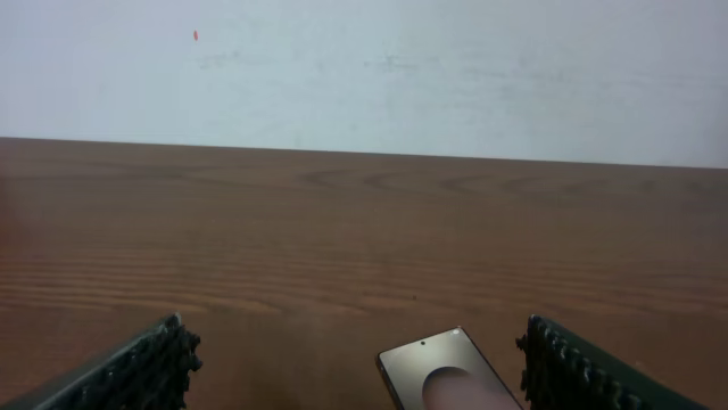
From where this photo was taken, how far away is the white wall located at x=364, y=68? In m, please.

I'd say 0.558 meters.

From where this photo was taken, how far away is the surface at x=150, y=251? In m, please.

I'd say 0.368 meters.

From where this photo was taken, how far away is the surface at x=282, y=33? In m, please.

I'd say 0.526 meters.

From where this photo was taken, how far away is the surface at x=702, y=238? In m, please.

I'd say 0.467 meters.

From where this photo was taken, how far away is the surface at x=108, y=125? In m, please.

I'd say 0.576 meters.

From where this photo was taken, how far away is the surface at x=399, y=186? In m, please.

I'd say 0.530 meters.

